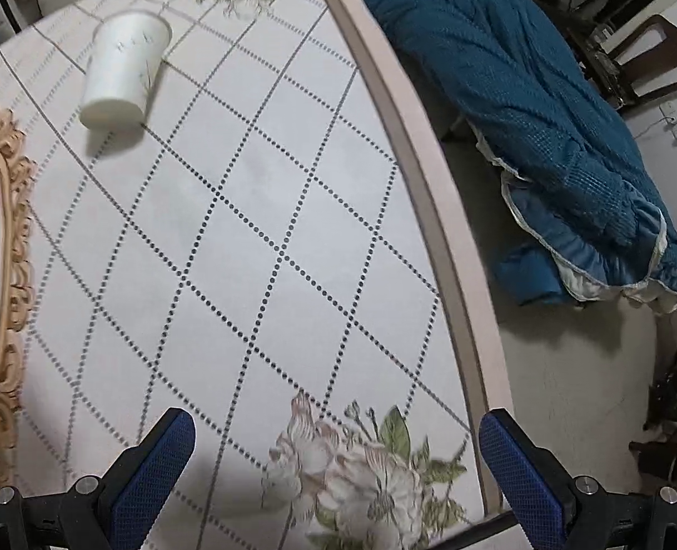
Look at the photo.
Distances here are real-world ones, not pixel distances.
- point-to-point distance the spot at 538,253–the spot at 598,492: 91.1 cm
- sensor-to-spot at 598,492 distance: 5.2 cm
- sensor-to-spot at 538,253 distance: 81.8 cm
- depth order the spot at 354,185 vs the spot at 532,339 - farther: the spot at 532,339
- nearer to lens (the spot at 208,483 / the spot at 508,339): the spot at 208,483
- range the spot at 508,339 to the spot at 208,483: 113.5 cm
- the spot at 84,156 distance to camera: 21.1 cm
